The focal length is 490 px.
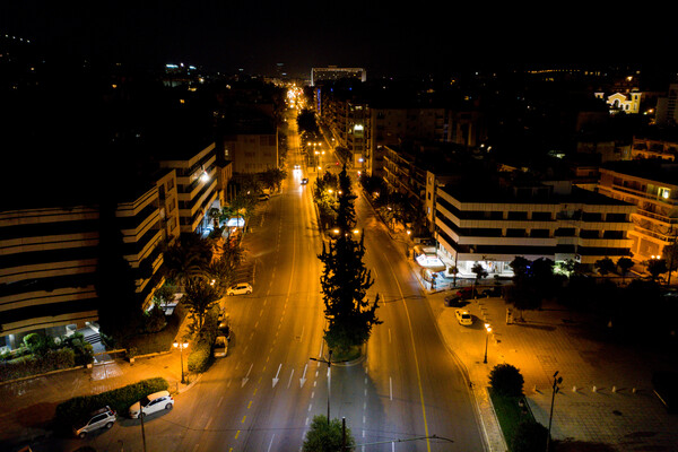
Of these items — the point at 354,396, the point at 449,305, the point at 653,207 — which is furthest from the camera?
the point at 653,207

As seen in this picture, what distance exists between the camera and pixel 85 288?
38.2 meters

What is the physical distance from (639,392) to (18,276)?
146 feet

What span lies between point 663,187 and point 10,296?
217 feet

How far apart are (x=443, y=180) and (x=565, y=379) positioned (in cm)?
3129

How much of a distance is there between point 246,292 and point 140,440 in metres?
21.6

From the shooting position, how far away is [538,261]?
4803cm

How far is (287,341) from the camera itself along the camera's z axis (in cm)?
3988

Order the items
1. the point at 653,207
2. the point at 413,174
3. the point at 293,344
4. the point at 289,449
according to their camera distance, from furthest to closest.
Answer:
the point at 413,174 > the point at 653,207 > the point at 293,344 > the point at 289,449

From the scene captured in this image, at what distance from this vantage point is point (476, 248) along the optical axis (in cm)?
5241

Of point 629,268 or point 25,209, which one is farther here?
point 629,268

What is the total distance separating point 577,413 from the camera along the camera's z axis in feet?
102

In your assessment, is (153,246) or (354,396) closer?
(354,396)

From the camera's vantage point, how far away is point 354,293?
120 ft

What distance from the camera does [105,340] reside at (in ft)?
126

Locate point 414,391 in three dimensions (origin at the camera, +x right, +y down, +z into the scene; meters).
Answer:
(5.06, 11.16, 33.12)

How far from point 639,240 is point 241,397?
5278 centimetres

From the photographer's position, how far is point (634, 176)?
6172 cm

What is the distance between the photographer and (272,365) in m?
36.2

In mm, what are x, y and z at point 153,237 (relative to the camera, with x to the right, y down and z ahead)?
(-16663, 1064, 44062)

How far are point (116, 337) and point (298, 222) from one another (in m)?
42.3

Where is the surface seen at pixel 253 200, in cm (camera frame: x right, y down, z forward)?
(-1323, -394, 7625)

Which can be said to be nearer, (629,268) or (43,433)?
(43,433)
